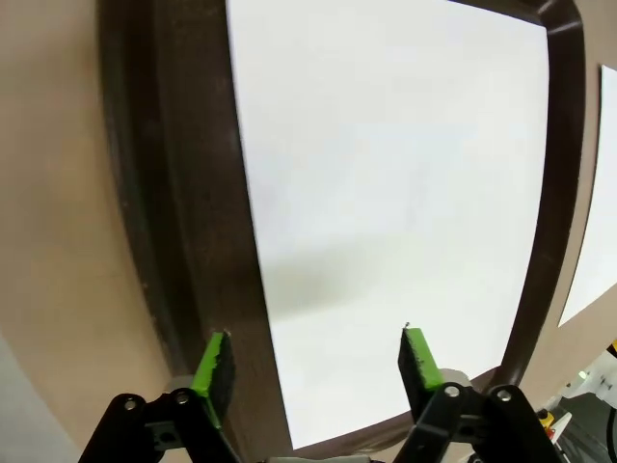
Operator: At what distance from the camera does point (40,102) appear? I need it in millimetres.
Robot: It's about 111mm away.
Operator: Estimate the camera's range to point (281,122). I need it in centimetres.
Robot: The depth is 14.4cm.
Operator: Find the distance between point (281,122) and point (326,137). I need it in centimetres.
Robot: I'd say 2.2cm.
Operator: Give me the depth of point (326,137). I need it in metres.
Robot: Close to 0.153m.
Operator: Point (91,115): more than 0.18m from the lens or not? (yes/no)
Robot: no
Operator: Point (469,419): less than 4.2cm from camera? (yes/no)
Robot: no
